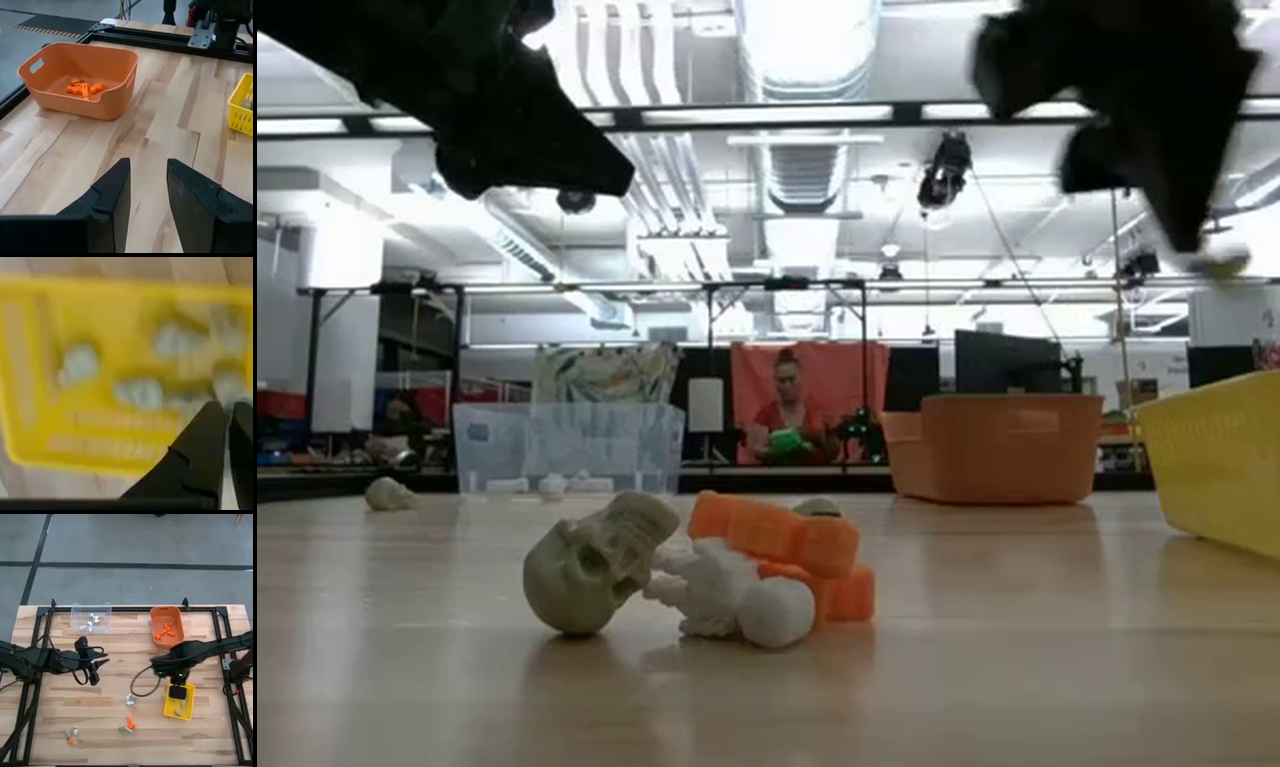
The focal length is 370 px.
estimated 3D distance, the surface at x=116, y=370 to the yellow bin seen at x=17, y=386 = 6.1 centimetres
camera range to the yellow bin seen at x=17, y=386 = 22.7 centimetres
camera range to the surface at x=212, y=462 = 6.9 centimetres
